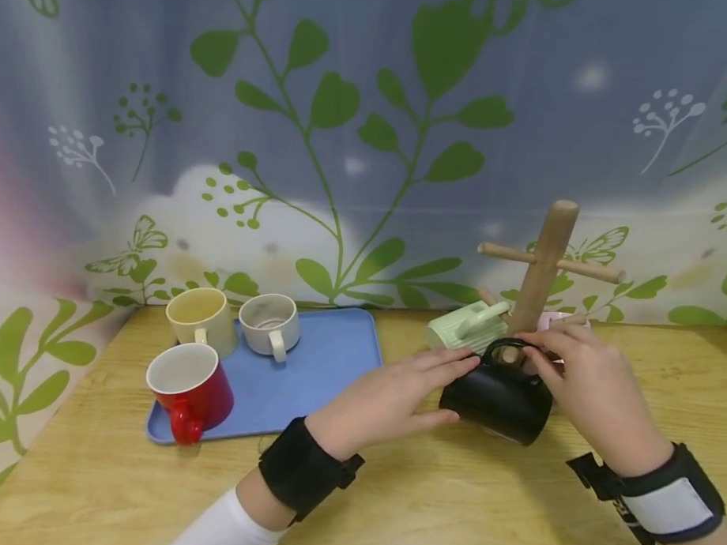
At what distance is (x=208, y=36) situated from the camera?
0.374 m

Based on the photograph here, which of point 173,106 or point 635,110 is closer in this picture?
point 635,110

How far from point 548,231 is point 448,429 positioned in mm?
290

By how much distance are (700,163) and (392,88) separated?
327 mm

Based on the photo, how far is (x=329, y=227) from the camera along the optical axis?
0.512m

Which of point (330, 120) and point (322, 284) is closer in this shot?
point (330, 120)

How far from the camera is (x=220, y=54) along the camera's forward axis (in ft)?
1.259

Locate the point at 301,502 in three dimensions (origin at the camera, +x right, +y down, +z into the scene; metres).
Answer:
(-0.051, 0.210, 0.327)

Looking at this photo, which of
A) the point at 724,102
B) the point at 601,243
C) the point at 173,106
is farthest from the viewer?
the point at 601,243

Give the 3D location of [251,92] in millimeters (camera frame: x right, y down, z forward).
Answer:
(-113, -202, 404)

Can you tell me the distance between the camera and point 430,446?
0.469m

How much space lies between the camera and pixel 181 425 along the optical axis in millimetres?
431

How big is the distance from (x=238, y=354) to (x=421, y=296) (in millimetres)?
289

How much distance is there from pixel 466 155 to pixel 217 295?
1.270 ft

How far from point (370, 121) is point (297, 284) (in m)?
0.301

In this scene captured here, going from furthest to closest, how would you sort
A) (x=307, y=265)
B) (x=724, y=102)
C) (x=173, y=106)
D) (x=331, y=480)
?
(x=307, y=265) → (x=173, y=106) → (x=724, y=102) → (x=331, y=480)

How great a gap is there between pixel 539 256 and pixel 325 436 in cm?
26.3

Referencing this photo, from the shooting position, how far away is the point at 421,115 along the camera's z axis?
398 mm

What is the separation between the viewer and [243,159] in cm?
45.9

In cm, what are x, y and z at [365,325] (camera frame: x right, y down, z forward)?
(0.4, 9.5, 63.4)

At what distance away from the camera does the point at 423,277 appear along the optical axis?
55.9 centimetres

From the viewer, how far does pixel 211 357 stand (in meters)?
0.471

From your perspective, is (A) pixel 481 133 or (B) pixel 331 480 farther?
(A) pixel 481 133
